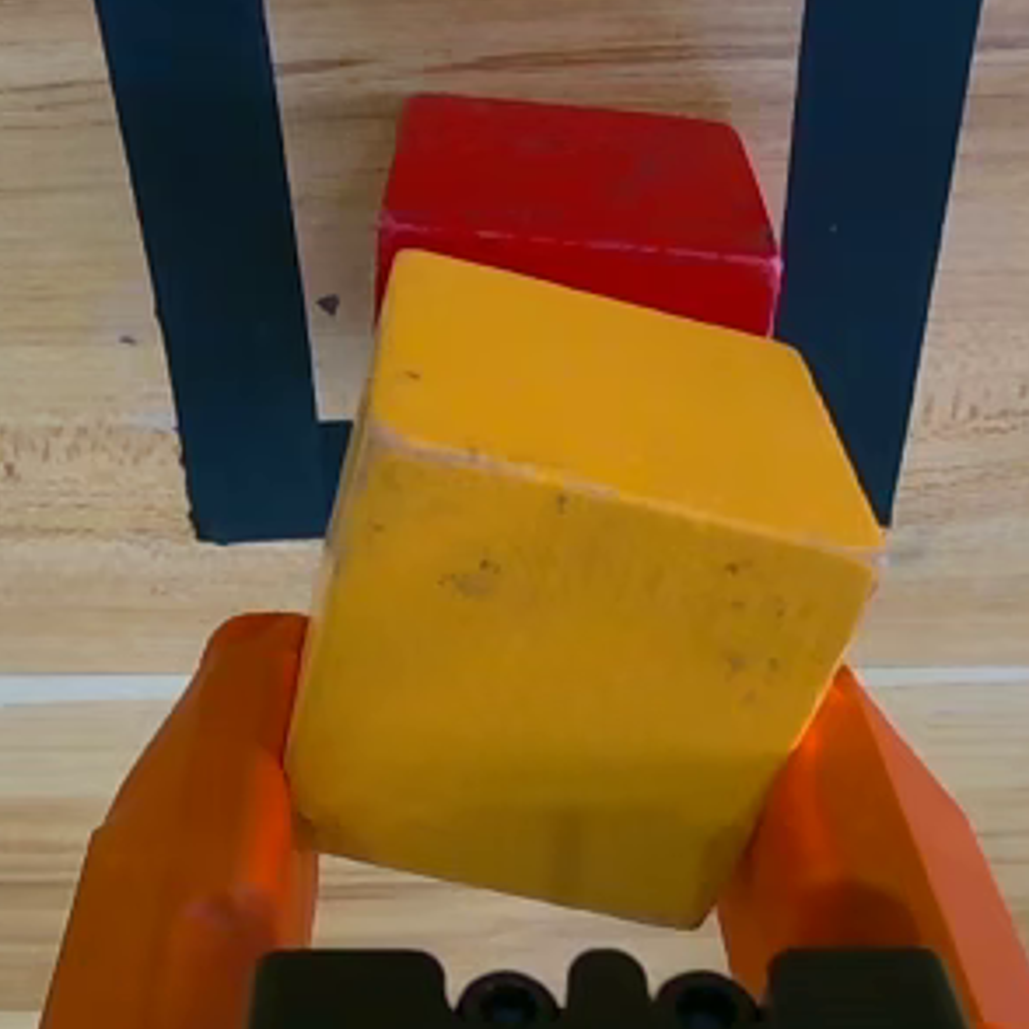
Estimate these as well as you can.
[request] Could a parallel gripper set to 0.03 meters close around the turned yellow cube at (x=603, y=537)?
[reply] No
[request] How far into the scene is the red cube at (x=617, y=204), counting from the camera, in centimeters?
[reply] Depth: 14.0 centimeters.
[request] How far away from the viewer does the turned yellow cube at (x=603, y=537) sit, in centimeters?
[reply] Roughly 10.4 centimeters.
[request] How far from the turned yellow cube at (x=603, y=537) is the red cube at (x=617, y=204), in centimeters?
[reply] 5.1 centimeters
